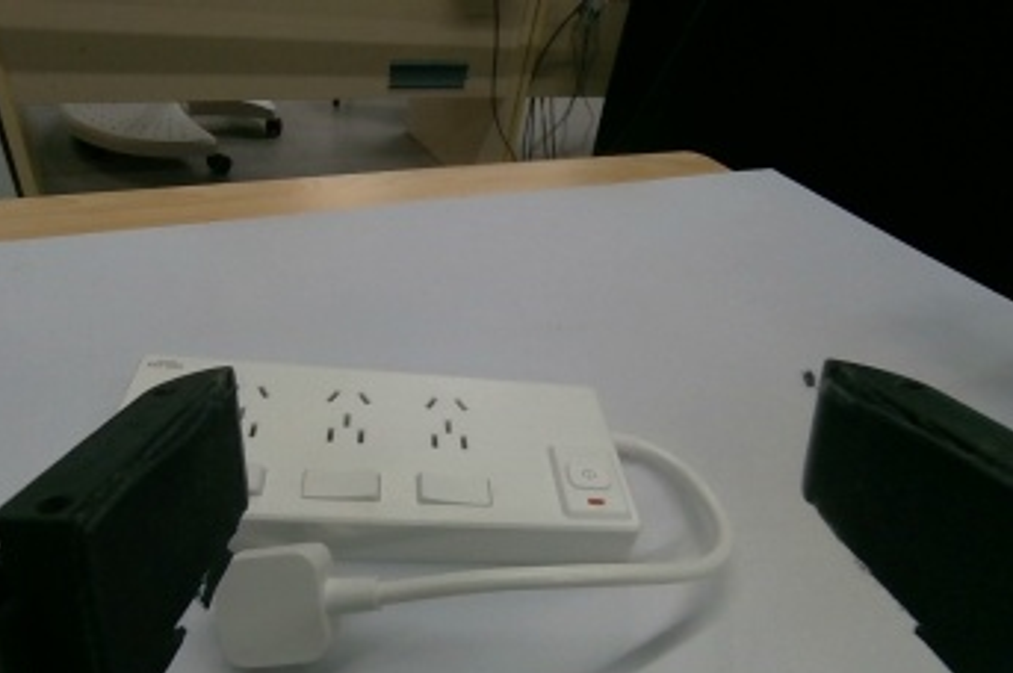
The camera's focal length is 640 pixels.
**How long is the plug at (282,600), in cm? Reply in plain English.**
I'd put the plug at (282,600) at 5.2 centimetres.

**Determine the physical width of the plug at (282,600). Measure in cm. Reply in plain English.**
3.7 centimetres wide.

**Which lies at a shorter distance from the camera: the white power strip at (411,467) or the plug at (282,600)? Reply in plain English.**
Closer: the plug

